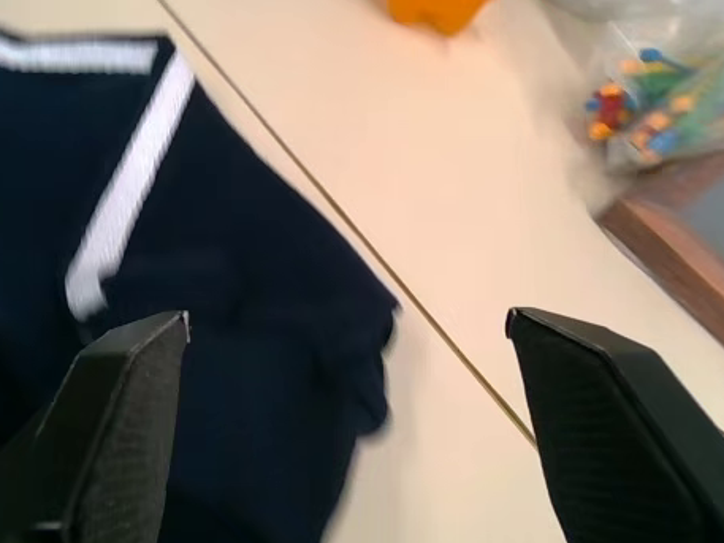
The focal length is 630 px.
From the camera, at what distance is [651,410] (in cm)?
7.0

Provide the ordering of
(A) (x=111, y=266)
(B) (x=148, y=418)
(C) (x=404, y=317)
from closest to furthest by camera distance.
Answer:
1. (B) (x=148, y=418)
2. (A) (x=111, y=266)
3. (C) (x=404, y=317)

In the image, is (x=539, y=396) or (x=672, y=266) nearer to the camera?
(x=539, y=396)

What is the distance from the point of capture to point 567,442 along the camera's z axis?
0.278ft

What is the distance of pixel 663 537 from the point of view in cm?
6.6

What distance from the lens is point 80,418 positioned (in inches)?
2.55

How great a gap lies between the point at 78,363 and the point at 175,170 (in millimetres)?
134

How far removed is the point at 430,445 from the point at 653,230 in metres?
0.164

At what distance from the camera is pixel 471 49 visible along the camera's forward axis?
1.093 feet

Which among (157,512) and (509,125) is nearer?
(157,512)

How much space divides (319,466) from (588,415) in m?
0.109

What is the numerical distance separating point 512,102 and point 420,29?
6.0 cm

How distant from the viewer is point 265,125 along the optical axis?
25.5 cm

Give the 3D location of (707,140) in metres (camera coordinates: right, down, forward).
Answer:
(0.171, -0.065, 0.327)

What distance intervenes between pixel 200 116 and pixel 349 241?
0.233ft

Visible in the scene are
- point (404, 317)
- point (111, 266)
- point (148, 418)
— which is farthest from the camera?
point (404, 317)

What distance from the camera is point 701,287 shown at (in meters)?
0.300

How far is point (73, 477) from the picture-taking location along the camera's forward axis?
0.059 metres

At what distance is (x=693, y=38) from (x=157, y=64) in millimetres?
254

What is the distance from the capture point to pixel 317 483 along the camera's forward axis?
17.1cm

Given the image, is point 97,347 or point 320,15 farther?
point 320,15

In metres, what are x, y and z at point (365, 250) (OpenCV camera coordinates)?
(0.001, -0.008, 0.244)

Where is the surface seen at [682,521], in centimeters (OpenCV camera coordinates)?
(3.1, 2.4, 6.4)
